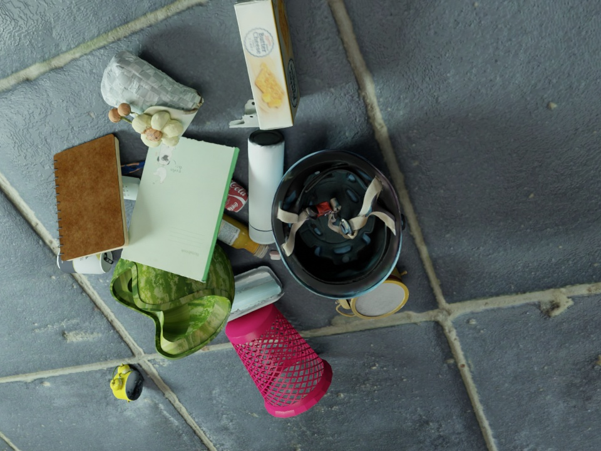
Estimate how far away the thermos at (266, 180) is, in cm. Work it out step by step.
Edge pixels: (266, 130), (266, 244)
Physical size across the view ≈ 21.8 cm
Apparent size = 244 − 130 = 114 px
Focal length ≈ 570 px
Depth = focal length × physical size ÷ apparent size = 570 × 21.8 ÷ 114 = 109.0 cm
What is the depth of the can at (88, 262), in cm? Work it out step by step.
Edge pixels: (56, 262), (119, 257)
Physical size across the view ≈ 14.7 cm
Apparent size = √((119 − 56)² + (262 − 257)²) = 63 px
Depth = focal length × physical size ÷ apparent size = 570 × 14.7 ÷ 63 = 133.0 cm
